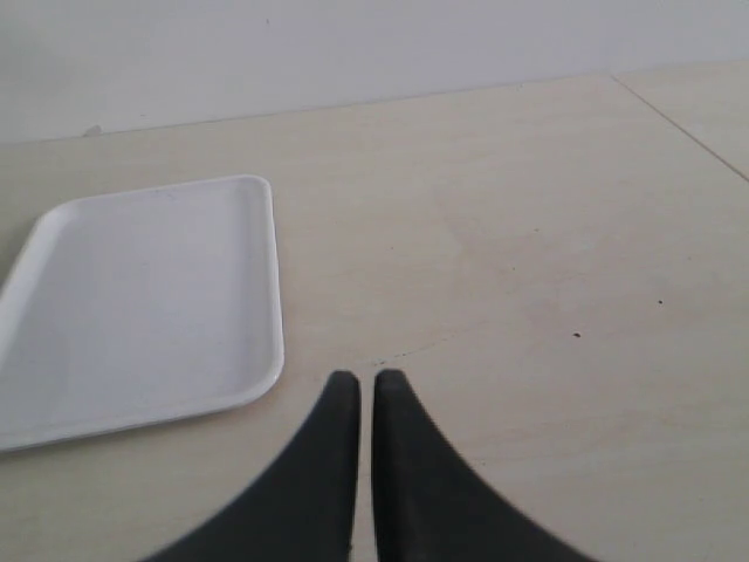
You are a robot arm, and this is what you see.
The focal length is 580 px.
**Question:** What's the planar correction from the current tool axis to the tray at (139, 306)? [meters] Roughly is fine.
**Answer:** left: 0.16 meters; down: 0.10 meters

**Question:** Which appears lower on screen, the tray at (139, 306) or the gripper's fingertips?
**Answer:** the gripper's fingertips

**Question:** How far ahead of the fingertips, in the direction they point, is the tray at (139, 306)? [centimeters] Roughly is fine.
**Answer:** approximately 26 centimeters

